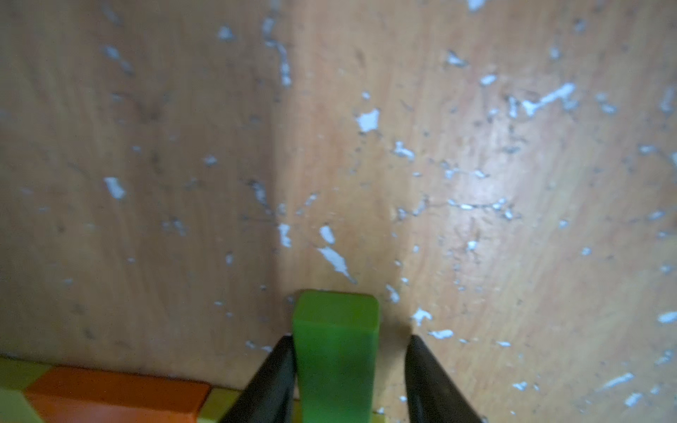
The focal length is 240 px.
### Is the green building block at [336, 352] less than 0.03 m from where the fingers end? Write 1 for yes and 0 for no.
1

